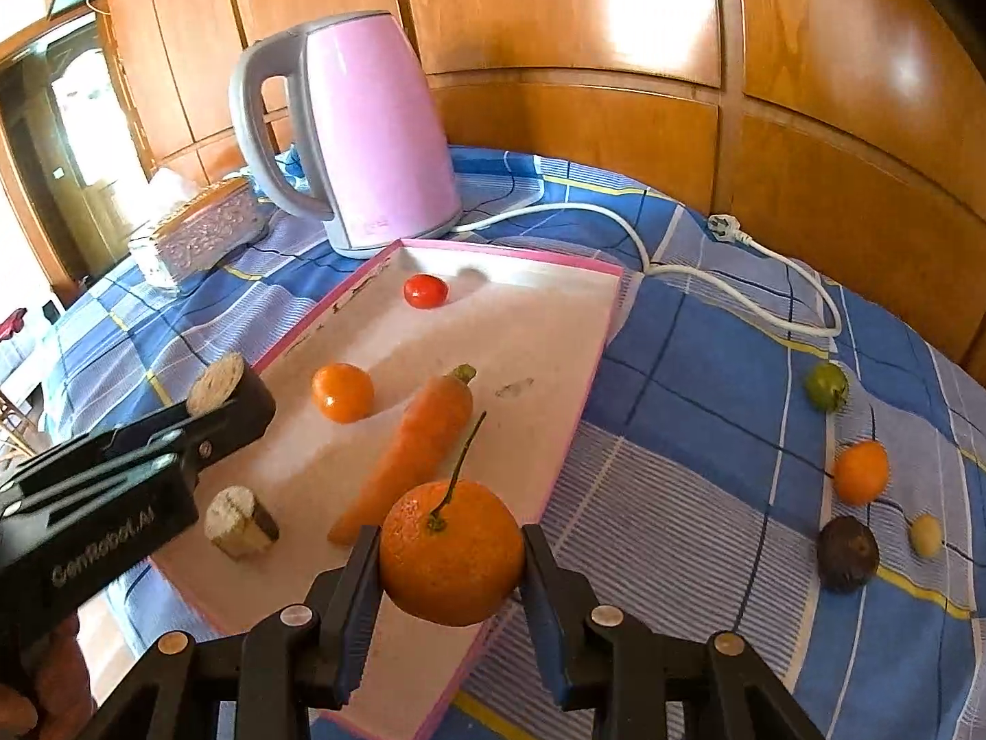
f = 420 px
Input: What displacement of the red tomato at (423,291), in camera-frame left/right, up/down and forward/back, would make it coincide with the orange at (449,567)? Give it in centimetres. A rough figure will do.
Output: right by 2, down by 13, back by 20
Input: To get the cloth at (693,495) over to the orange at (449,567), would it have to move closer to the camera or farther from the camera?
Output: closer
Input: To get to the cloth at (693,495), must the red tomato at (423,291) move right or left in the picture?
Output: right
Input: Hey, can you tell me if the orange at (449,567) is narrower than 6 centimetres? (yes/no)
Output: Yes
Input: Which way along the image's horizontal axis does the cloth at (693,495) need to go to meet the carrot? Reply with left or right.
Output: left
Input: Which way in the image, up or down, should the robot move the cloth at (693,495) to put it at the red tomato at (423,291)?
Output: up
Input: To be at the carrot, must the orange at (449,567) go farther from the camera or closer to it?
Output: farther
